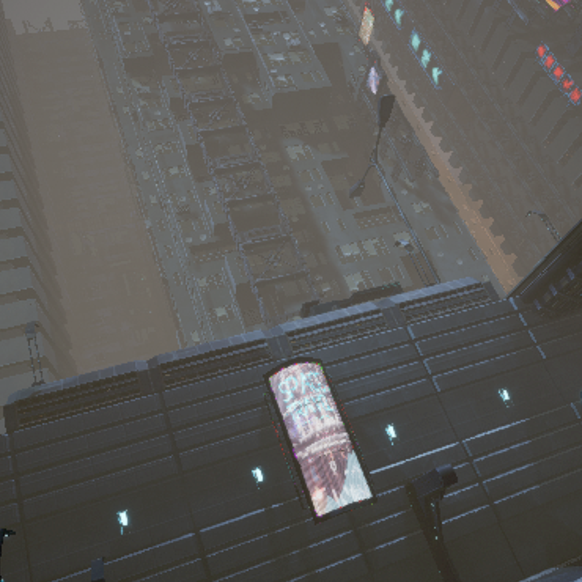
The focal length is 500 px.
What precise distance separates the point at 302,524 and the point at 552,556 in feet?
34.7

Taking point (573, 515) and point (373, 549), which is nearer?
point (373, 549)

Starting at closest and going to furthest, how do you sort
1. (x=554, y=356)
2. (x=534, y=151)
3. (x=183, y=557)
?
1. (x=183, y=557)
2. (x=554, y=356)
3. (x=534, y=151)

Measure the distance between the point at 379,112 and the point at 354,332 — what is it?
14944 millimetres

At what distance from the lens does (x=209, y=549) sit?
18.0m

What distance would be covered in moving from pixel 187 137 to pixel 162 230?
8453mm

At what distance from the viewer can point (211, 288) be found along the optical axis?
41058mm

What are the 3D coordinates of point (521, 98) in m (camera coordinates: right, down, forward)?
(25.74, -20.97, 60.00)

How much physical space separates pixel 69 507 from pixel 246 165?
32.9 metres

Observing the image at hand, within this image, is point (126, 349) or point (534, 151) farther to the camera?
point (126, 349)

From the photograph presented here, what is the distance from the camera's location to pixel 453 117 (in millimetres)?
67704

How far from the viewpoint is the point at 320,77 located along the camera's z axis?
51.7 metres

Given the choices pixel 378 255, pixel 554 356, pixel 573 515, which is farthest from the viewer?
pixel 378 255

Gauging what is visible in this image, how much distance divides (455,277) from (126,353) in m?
47.6

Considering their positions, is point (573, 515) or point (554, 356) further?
point (554, 356)

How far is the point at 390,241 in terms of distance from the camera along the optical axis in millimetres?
45852

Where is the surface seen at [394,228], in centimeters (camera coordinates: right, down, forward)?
(928, -527, 4666)

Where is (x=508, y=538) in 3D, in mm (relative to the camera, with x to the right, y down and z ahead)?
(9086, 10352, 19772)

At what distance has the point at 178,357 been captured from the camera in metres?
22.6

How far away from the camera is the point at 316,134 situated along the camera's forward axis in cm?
5177

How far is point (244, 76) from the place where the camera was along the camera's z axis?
52.5 meters

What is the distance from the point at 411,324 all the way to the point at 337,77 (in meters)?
39.8

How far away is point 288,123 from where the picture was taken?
2055 inches
